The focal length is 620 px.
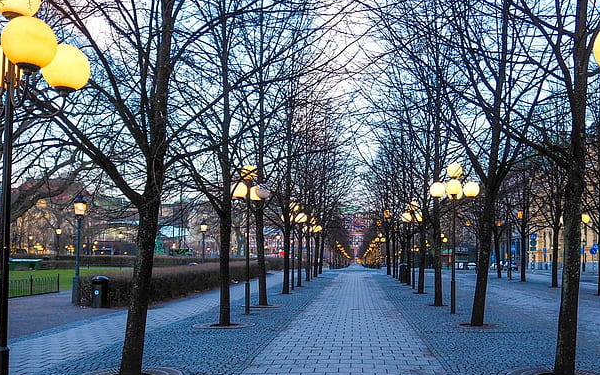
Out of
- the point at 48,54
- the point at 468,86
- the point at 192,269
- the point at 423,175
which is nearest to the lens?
the point at 48,54

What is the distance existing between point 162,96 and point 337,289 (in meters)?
23.1

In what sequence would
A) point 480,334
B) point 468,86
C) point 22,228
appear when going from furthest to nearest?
point 22,228 > point 480,334 > point 468,86

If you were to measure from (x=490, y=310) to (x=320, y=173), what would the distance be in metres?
15.5

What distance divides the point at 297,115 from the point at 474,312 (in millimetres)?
10653

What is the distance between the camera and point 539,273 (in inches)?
2348

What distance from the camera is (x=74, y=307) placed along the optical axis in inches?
798

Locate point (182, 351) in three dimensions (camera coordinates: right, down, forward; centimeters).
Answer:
(-205, 288, 1086)

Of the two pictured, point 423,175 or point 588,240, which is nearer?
point 423,175

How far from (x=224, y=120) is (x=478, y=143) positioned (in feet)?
19.4

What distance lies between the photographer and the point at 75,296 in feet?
68.7

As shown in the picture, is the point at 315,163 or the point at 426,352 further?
the point at 315,163

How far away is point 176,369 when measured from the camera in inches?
358

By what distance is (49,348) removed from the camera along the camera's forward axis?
11425 millimetres

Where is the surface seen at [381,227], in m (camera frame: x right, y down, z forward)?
(6.60, 3.24, 49.42)

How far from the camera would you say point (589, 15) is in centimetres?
998

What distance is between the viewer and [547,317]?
16311 millimetres

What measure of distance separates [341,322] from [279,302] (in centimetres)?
703

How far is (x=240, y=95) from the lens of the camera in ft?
46.4

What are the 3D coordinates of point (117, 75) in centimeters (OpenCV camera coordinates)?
(-301, -185, 1048)

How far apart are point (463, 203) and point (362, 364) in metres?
11.2

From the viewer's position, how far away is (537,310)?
1848 cm

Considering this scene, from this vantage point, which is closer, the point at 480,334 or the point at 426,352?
the point at 426,352
